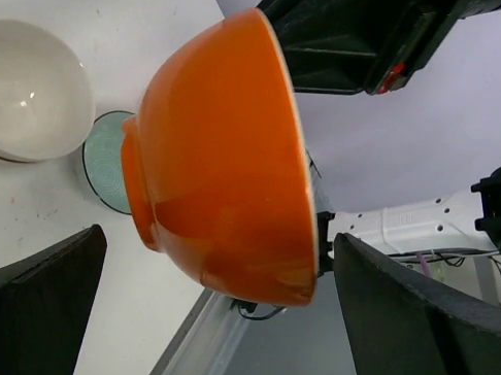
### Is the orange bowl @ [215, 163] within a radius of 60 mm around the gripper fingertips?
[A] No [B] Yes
[B]

